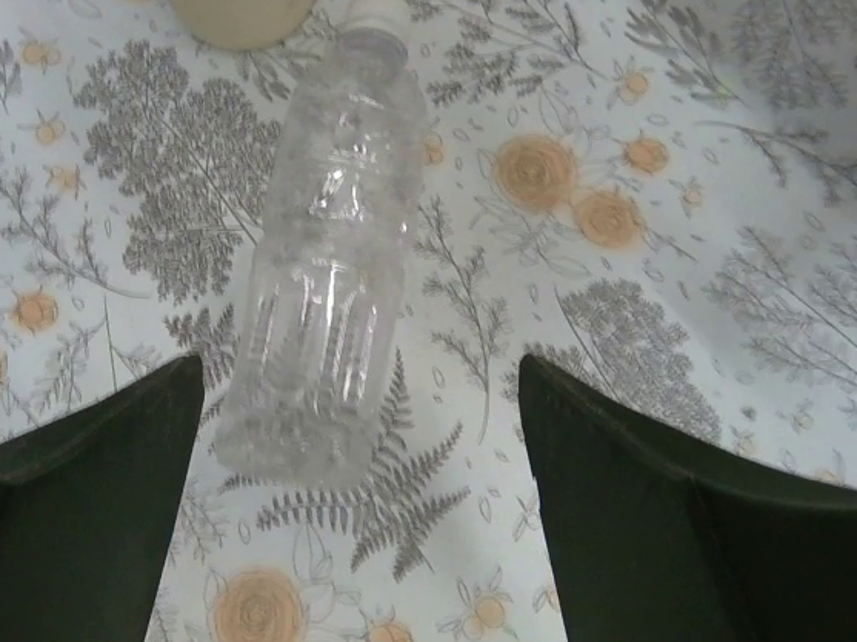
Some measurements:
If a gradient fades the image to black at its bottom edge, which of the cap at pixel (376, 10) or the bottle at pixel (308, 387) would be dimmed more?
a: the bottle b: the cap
a
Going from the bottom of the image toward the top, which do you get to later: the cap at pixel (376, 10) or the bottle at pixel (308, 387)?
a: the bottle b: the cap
b
